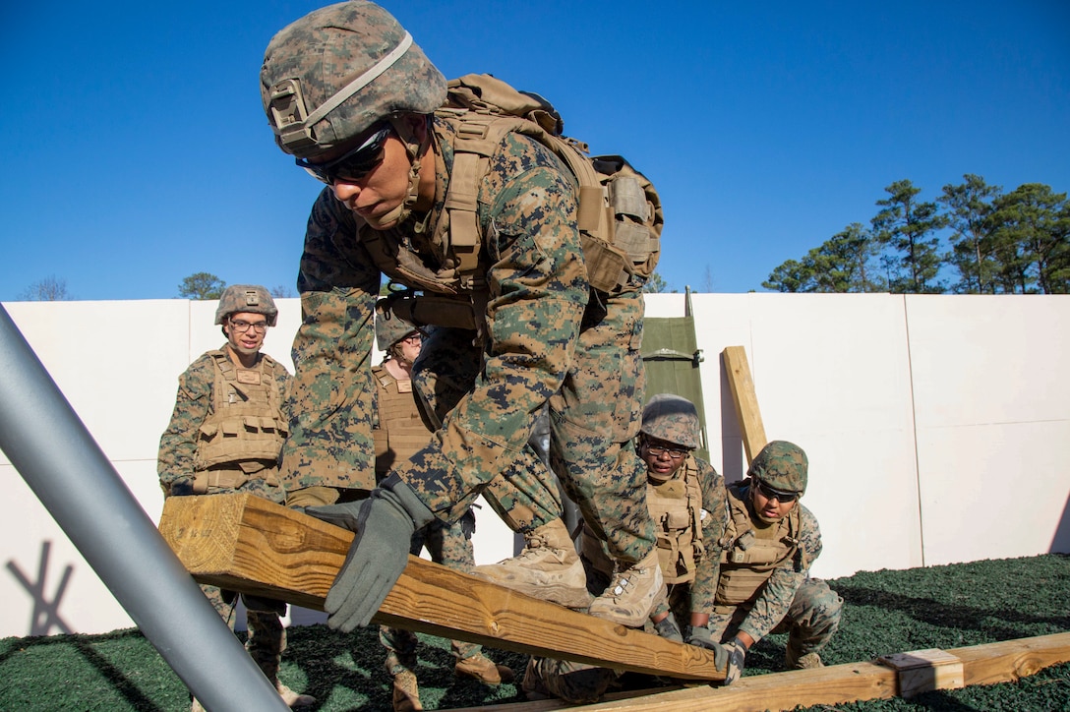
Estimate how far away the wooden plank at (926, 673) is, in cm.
331.1
